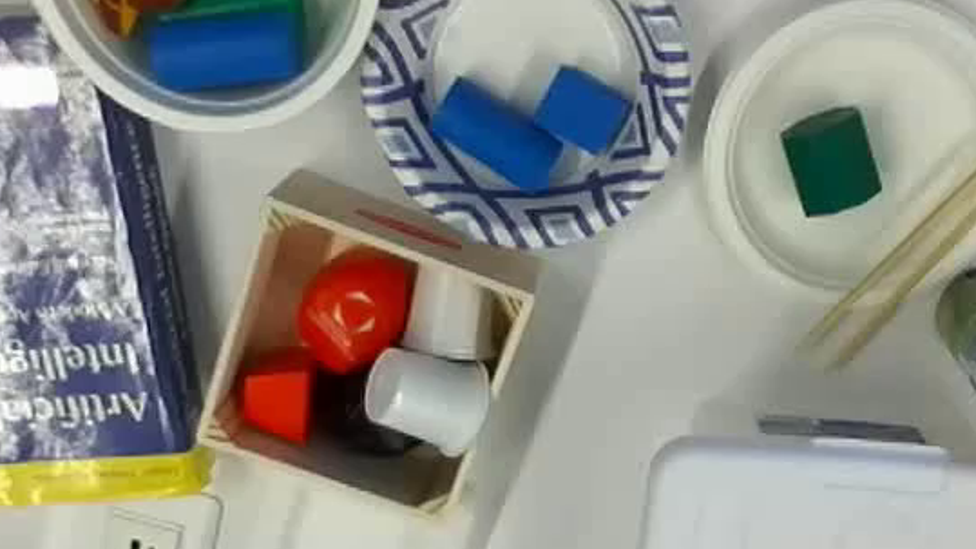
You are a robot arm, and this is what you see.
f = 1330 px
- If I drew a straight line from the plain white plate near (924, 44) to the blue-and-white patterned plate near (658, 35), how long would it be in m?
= 0.129
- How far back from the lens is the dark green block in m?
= 0.629
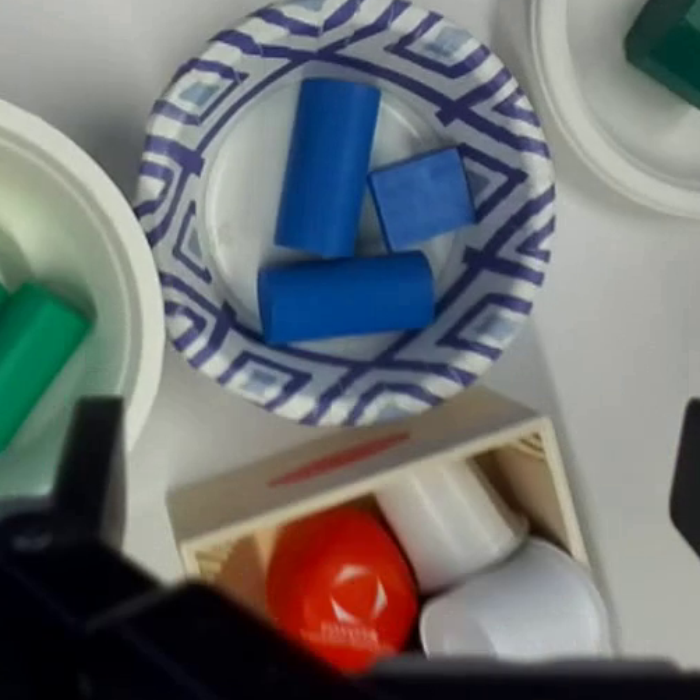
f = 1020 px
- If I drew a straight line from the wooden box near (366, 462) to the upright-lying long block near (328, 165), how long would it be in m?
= 0.109
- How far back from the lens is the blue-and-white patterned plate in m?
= 0.382
